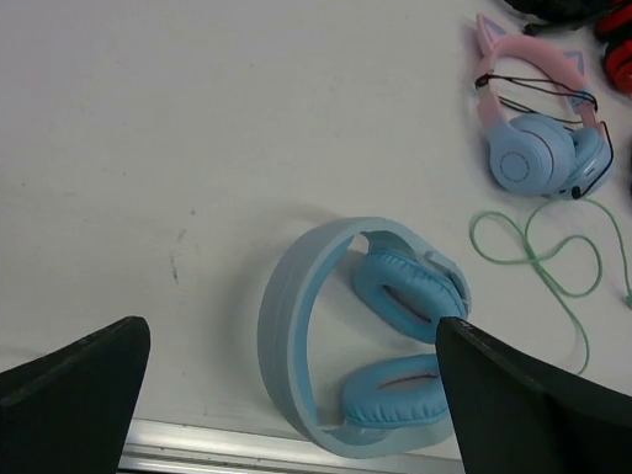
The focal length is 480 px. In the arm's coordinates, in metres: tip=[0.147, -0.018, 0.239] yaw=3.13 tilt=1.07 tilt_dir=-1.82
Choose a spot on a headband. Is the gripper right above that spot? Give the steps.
Headband: pixel (299, 275)
Spot straight below the gripper: (178, 333)
Gap right in the image ≈ 0.066 m
Gap up in the image ≈ 0.038 m
Image right, in the arm's axes = (cos(yaw), sin(yaw)) = (cos(3.13), sin(3.13)) = (-1.000, 0.012)
Image up, in the arm's axes = (-sin(yaw), cos(yaw)) = (-0.012, -1.000)
Move = gap right * image right + gap up * image up = 0.066 * (-1.000, 0.012) + 0.038 * (-0.012, -1.000) = (-0.066, -0.037) m
Goal = tip + move = (0.147, -0.018) + (-0.066, -0.037) = (0.081, -0.055) m
Distance to move = sqrt((-0.066)^2 + (-0.037)^2) = 0.076 m
Lined up (within 0.02 m)? 0.076 >= 0.02, so no
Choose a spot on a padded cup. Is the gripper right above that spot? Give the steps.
Padded cup: pixel (409, 296)
Spot straight below the gripper: (178, 333)
Gap right in the image ≈ 0.173 m
Gap up in the image ≈ 0.028 m
Image right, in the arm's axes = (cos(yaw), sin(yaw)) = (cos(3.13), sin(3.13)) = (-1.000, 0.012)
Image up, in the arm's axes = (-sin(yaw), cos(yaw)) = (-0.012, -1.000)
Move = gap right * image right + gap up * image up = 0.173 * (-1.000, 0.012) + 0.028 * (-0.012, -1.000) = (-0.173, -0.026) m
Goal = tip + move = (0.147, -0.018) + (-0.173, -0.026) = (-0.026, -0.044) m
Distance to move = sqrt((-0.173)^2 + (-0.026)^2) = 0.175 m
Lined up (within 0.02 m)? 0.175 >= 0.02, so no
